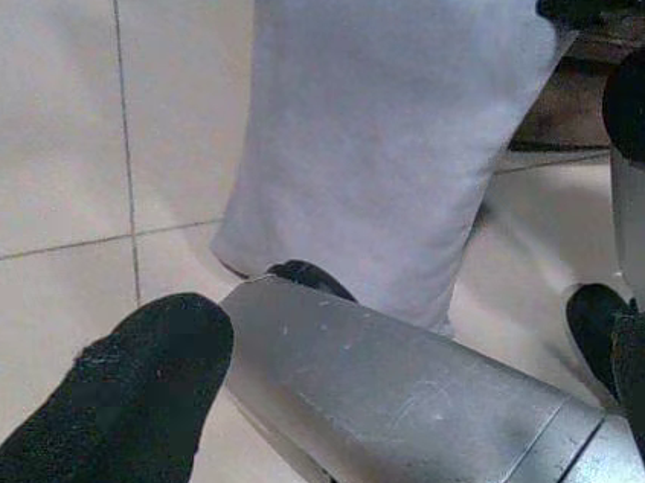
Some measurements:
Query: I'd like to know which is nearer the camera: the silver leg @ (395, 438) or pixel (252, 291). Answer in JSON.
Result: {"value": "silver leg @ (395, 438)"}
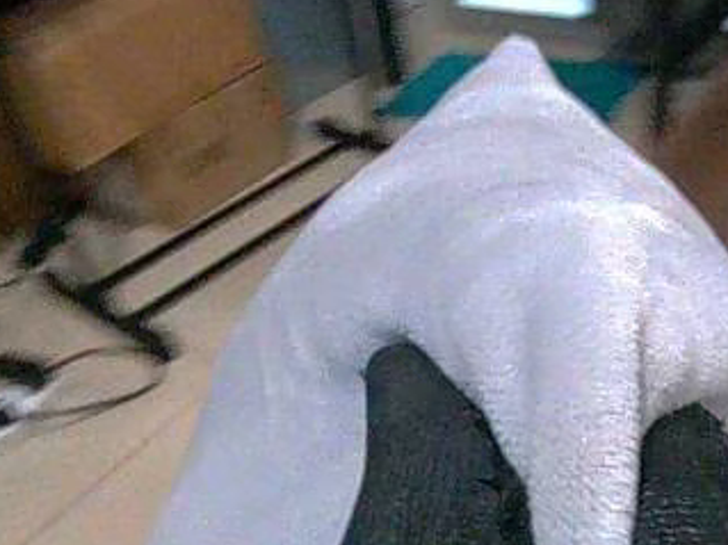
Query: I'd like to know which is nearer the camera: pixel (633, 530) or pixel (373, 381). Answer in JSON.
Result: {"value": "pixel (633, 530)"}
